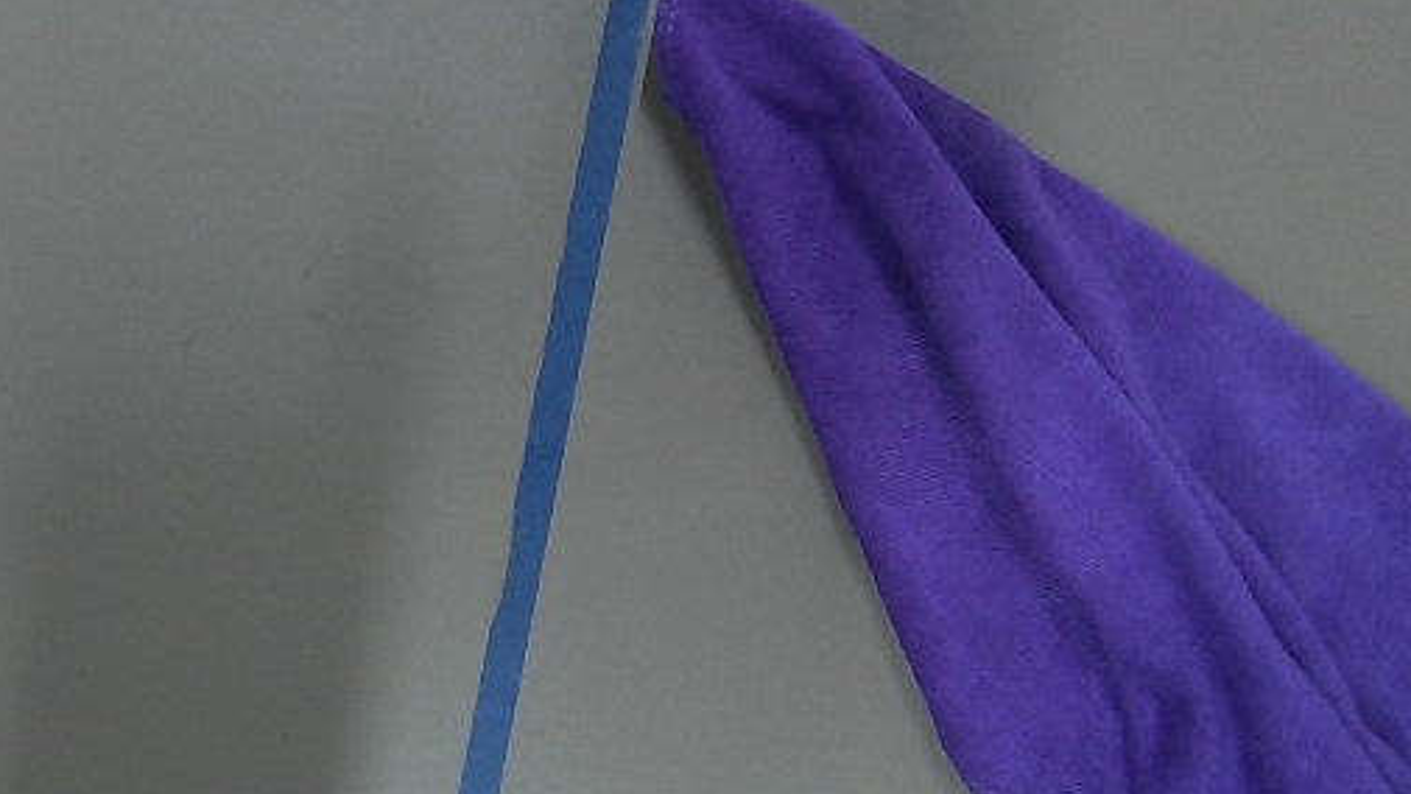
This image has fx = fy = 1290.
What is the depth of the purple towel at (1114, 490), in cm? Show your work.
Actual span ≈ 13.0 cm
Opposite edges: (880, 590), (1364, 385)
Span in pixels = √((1364 - 880)² + (590 - 385)²) = 526 px
Distance from the camera = focal length · actual span / span in pixels = 1290 · 13.0 / 526 = 31.9 cm
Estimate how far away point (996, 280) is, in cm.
30.5
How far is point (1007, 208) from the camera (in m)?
0.314
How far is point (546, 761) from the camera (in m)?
0.323
